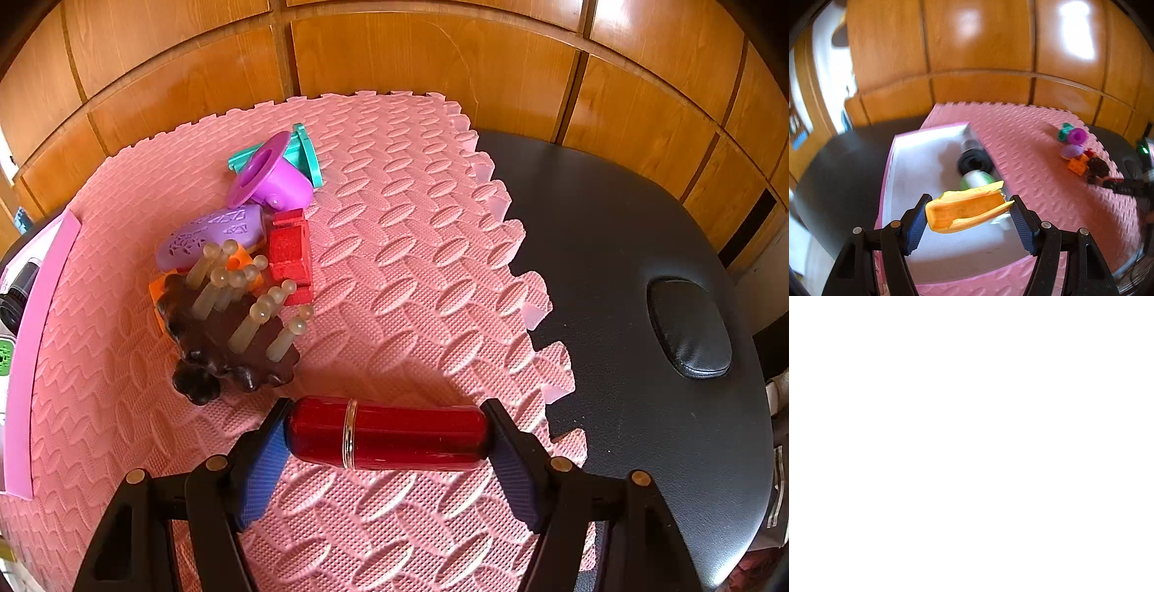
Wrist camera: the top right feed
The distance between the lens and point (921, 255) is 14 cm.
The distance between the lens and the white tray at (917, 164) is 27 cm.
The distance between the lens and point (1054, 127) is 37 cm.
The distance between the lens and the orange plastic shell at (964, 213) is 10 cm.
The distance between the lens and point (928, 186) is 23 cm.
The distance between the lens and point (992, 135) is 34 cm.
